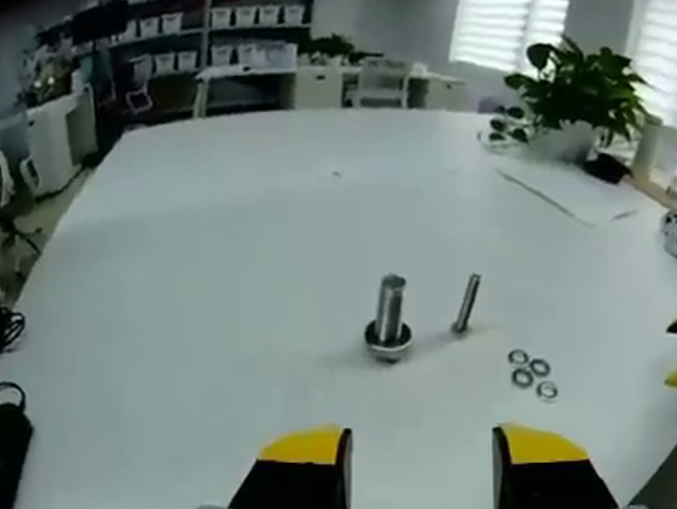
Between the round white table at pixel [224, 229] and the spot at pixel [205, 93], the one lying at greater depth is the spot at pixel [205, 93].
The photo places the slim upright threaded stud at pixel [464, 305] at a depth of 0.9 ft.
Of the spot at pixel [451, 21] and the spot at pixel [372, 437], the more remote from the camera is the spot at pixel [451, 21].
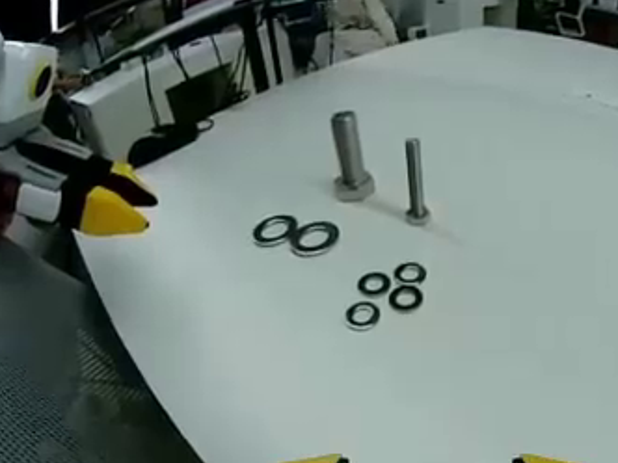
Between the spot at pixel [278, 97] and the thin stud at pixel [416, 183], the one lying at greater depth is the spot at pixel [278, 97].
The photo places the thick stud at pixel [350, 157] at a depth of 1.0 ft.
Of the spot at pixel [272, 214] and the spot at pixel [443, 460], the more remote from the camera is the spot at pixel [272, 214].
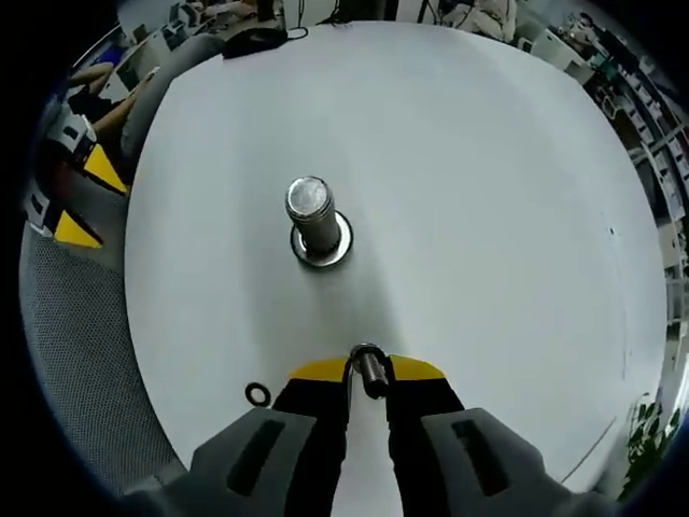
Between the spot at pixel [349, 288] and the upright threaded stud at pixel [309, 213], the one lying at greater depth is the spot at pixel [349, 288].
The photo places the washer at pixel [257, 395] at a depth of 0.4 ft.
Of the spot at pixel [524, 348] and the spot at pixel [491, 98], the more remote from the camera is the spot at pixel [491, 98].
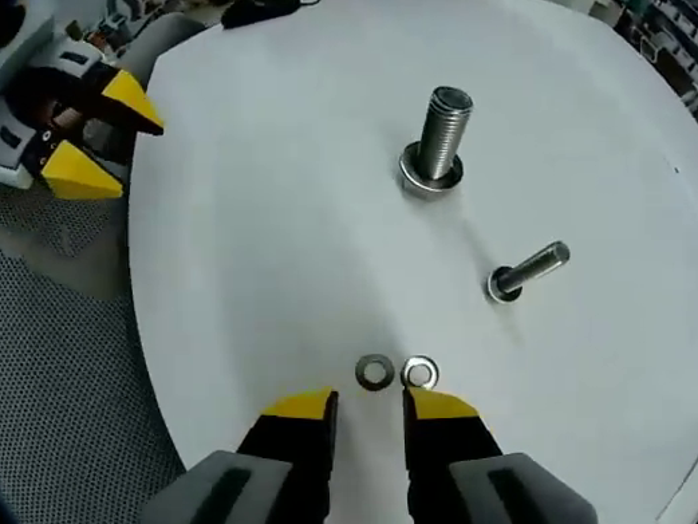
Between the spot at pixel [488, 43] and the spot at pixel [456, 211], the one lying at greater depth is the spot at pixel [488, 43].
The photo places the tabletop at pixel [260, 188] at a depth of 0.6 ft.
Of the spot at pixel [211, 418] and the spot at pixel [363, 158], the more remote from the camera is the spot at pixel [363, 158].
